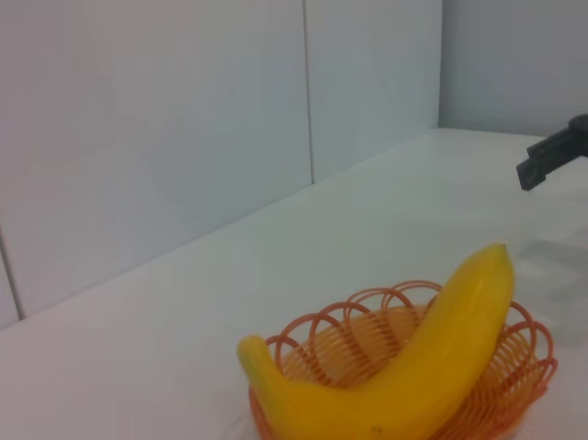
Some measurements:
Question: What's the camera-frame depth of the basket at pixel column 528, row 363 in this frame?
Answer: It's 32 centimetres away.

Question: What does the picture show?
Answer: A yellow banana rests in an orange-brown basket on a white surface, with white panels behind and a dark gripper-like part at the right edge.

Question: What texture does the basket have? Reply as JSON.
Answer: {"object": "basket", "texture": "woven"}

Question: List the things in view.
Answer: A banana, a basket, a white surface, white wall panels and a dark object at the right edge.

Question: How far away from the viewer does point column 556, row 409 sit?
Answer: I'd estimate 32 centimetres.

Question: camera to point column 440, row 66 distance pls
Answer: About 89 centimetres.

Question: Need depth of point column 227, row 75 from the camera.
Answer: I'd say 54 centimetres.

